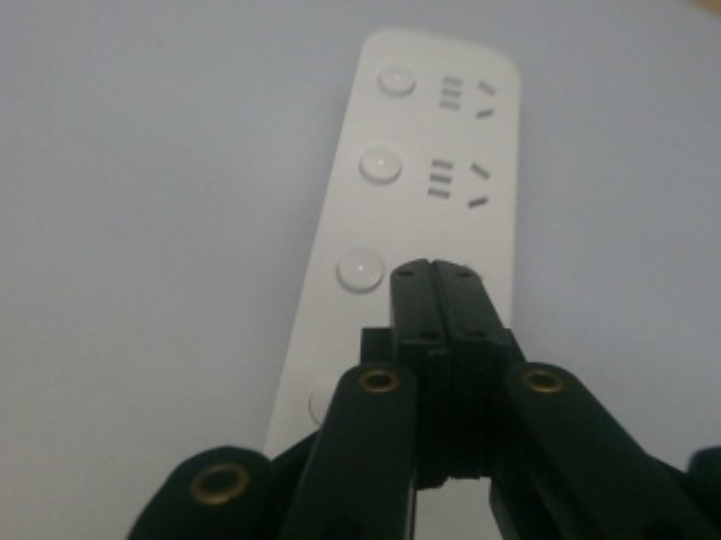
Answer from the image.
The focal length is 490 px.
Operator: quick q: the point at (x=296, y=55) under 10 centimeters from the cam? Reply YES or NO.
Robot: NO
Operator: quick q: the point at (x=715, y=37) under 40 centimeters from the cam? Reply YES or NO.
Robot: YES
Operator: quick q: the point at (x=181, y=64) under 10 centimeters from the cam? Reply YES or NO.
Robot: NO
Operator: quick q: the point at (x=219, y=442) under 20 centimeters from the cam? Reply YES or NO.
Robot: YES
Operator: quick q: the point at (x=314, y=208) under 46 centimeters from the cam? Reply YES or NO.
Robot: YES
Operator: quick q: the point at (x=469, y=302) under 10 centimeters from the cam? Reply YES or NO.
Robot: YES
